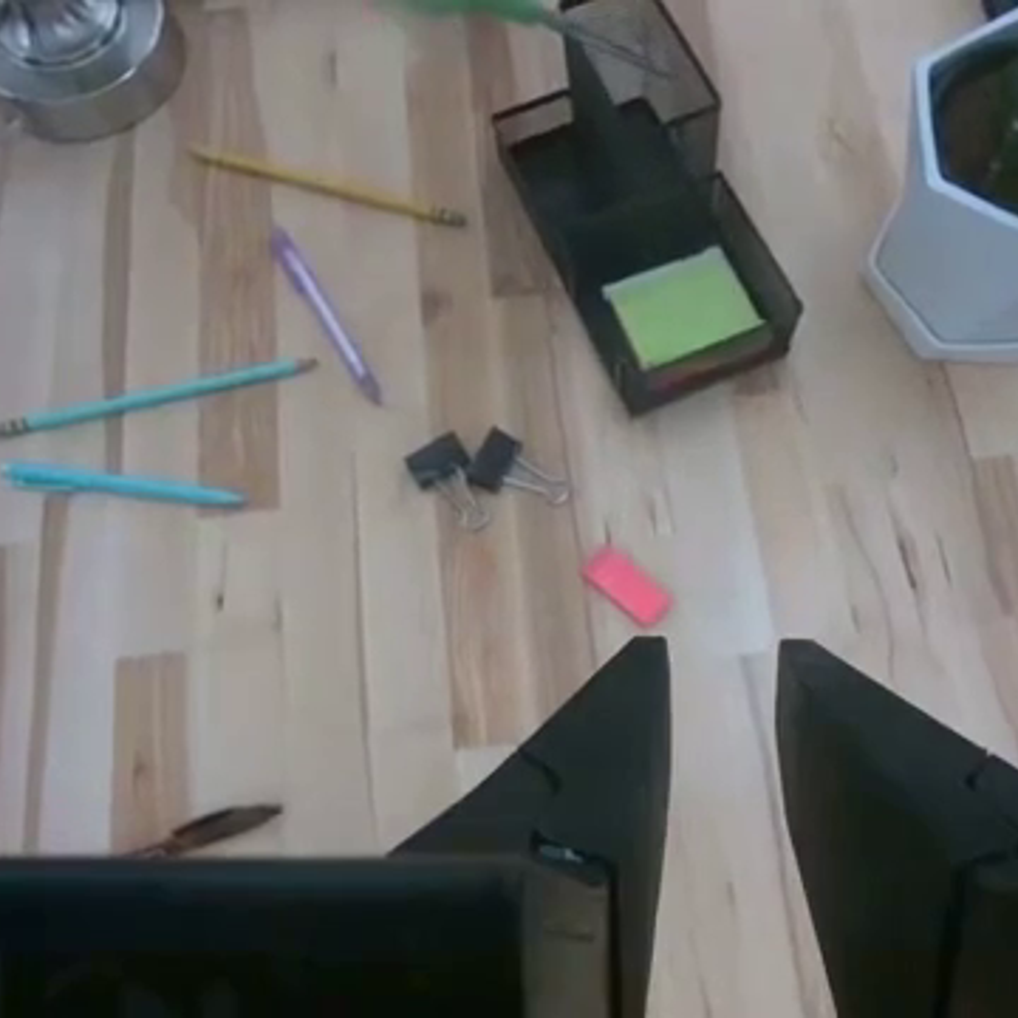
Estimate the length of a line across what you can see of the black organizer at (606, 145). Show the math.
Actual size ≈ 10.6 cm
Opposite edges: (541, 234), (714, 164)
Apparent size = √((714 − 541)² + (234 − 164)²) = 187 px
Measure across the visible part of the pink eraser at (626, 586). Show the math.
Actual size ≈ 4.8 cm
Opposite edges: (595, 558), (661, 616)
Apparent size = √((661 − 595)² + (616 − 558)²) = 88 px
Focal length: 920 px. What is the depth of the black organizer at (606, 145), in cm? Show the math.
Distance = focal length × actual size ÷ apparent size = 920 × 10.6 ÷ 187 = 52.1 cm
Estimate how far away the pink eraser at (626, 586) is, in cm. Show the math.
Distance = focal length × actual size ÷ apparent size = 920 × 4.8 ÷ 88 = 50.2 cm
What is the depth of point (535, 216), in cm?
55.0
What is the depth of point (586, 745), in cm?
7.6
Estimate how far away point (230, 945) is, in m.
0.036
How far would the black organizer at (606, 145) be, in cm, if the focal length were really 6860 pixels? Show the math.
Distance = focal length × actual size ÷ apparent size = 6860 × 10.6 ÷ 187 = 388.9 cm
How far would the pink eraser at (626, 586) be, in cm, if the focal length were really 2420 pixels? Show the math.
Distance = focal length × actual size ÷ apparent size = 2420 × 4.8 ÷ 88 = 132.0 cm
